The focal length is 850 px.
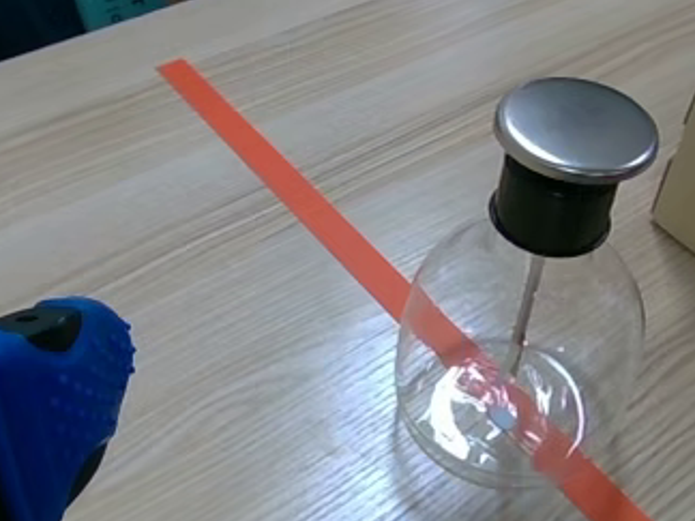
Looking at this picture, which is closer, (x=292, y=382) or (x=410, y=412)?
(x=410, y=412)

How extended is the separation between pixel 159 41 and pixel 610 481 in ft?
1.295

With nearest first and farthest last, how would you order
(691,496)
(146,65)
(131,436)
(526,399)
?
(526,399) → (691,496) → (131,436) → (146,65)

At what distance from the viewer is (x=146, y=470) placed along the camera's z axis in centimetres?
34.4

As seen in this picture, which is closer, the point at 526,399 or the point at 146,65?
the point at 526,399

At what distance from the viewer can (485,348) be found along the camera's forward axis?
0.292 m

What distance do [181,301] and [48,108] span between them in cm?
18.3

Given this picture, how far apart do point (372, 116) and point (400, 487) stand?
24.1cm

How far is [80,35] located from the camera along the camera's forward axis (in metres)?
0.616

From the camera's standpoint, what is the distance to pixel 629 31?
56.2 cm

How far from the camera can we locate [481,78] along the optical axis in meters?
0.525

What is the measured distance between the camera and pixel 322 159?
47.6 cm

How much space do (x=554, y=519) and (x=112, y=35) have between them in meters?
0.419

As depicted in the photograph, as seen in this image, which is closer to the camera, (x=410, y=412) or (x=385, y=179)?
(x=410, y=412)

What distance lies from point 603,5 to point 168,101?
0.304m

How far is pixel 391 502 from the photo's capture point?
0.332 metres

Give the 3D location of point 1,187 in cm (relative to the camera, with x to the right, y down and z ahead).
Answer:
(-18.6, -3.9, 46.7)

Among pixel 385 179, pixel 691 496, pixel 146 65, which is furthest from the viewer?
pixel 146 65

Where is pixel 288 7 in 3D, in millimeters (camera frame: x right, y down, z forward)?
(-39, -171, 584)

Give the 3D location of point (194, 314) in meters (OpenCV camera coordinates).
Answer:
(-0.071, 0.026, 0.400)

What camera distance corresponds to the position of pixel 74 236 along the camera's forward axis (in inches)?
17.26

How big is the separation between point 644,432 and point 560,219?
143mm

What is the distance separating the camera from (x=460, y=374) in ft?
0.982
